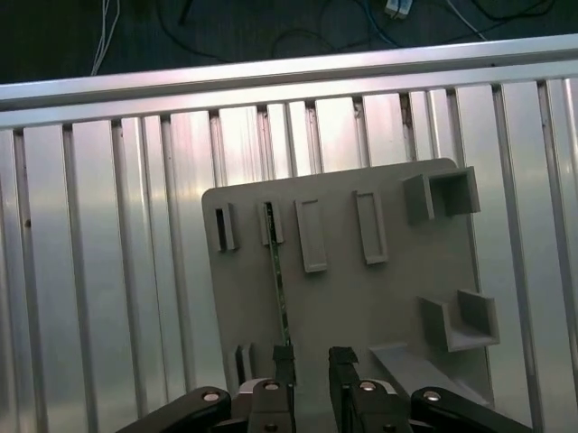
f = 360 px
**Tell me whether point (16, 59) is closer to the camera than point (565, 317).
A. Yes B. No**
B

**Tell me whether point (94, 328) is closer to the camera than point (417, 378).
A. Yes B. No**
B

**What's the distance to point (108, 130) from the camera position?
A. 14.0 centimetres B. 29.0 centimetres**
B

**Is point (386, 253) nearer than 20 centimetres to the camera or not?
A. Yes B. No**
B

**Checking: how far is point (108, 130) from point (16, 59)?
A. 201.9 centimetres B. 117.6 centimetres**
B

**Point (364, 192) — depth?
A. 58.6 centimetres B. 27.4 centimetres**
B

